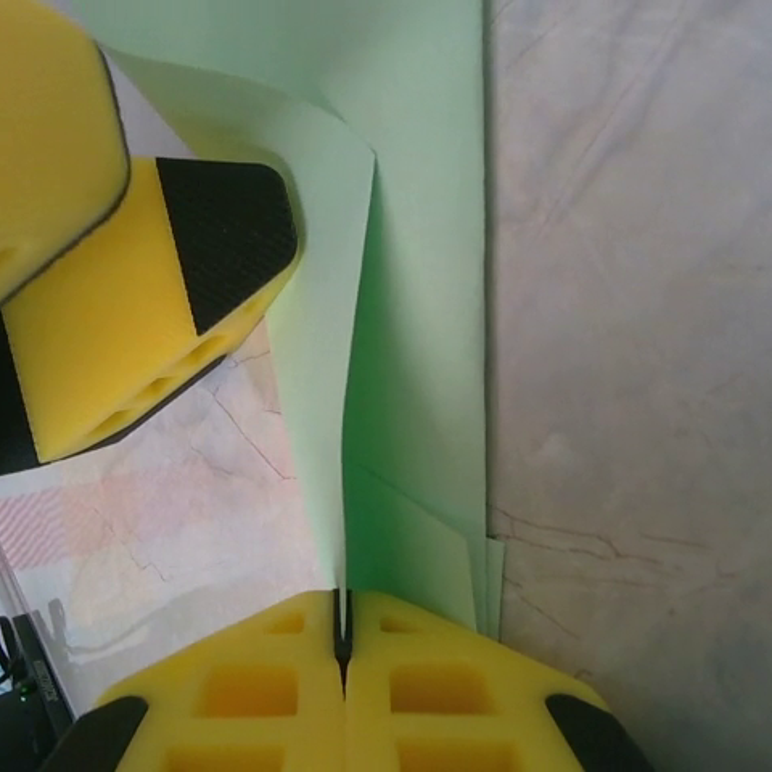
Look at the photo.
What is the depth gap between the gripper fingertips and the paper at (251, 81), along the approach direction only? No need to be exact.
50 millimeters more.
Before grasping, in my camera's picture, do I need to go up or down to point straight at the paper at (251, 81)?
Up, in the image.
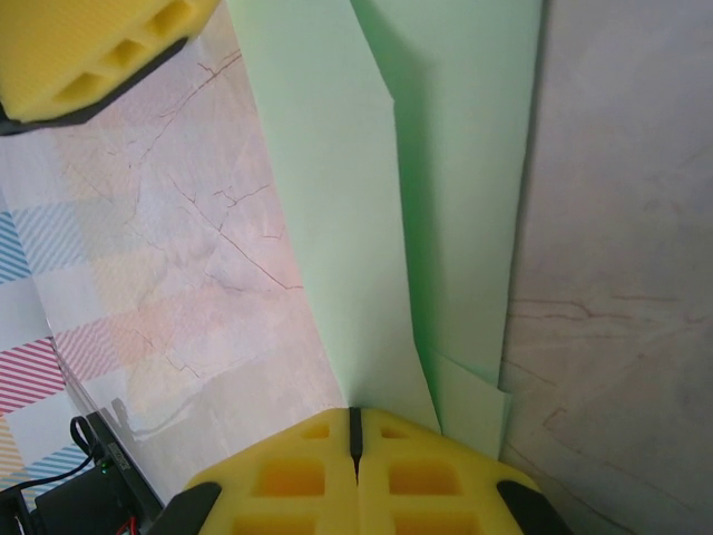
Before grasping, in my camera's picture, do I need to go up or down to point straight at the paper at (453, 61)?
Up, in the image.
